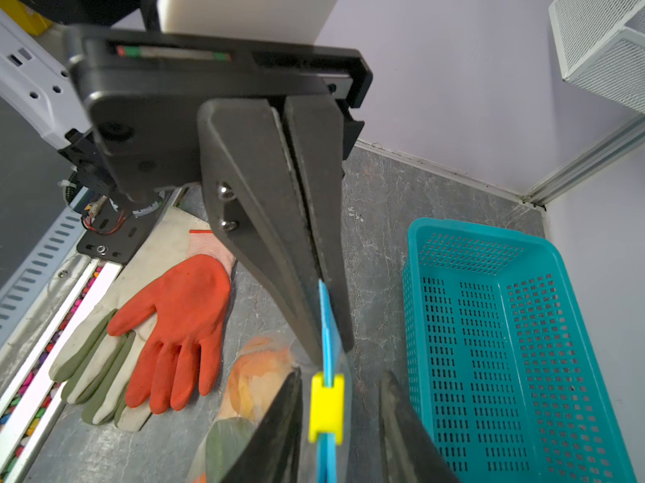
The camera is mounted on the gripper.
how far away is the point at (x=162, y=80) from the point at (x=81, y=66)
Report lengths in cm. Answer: 1.8 centimetres
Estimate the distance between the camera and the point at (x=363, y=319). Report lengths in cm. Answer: 42.6 centimetres
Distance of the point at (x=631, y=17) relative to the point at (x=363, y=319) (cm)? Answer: 42.7 centimetres
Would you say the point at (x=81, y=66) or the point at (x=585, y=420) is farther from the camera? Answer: the point at (x=585, y=420)
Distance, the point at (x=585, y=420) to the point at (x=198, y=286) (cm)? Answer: 53.8 centimetres
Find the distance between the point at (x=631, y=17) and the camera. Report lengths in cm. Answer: 22.3 centimetres
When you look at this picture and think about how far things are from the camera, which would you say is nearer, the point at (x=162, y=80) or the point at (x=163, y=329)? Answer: the point at (x=162, y=80)
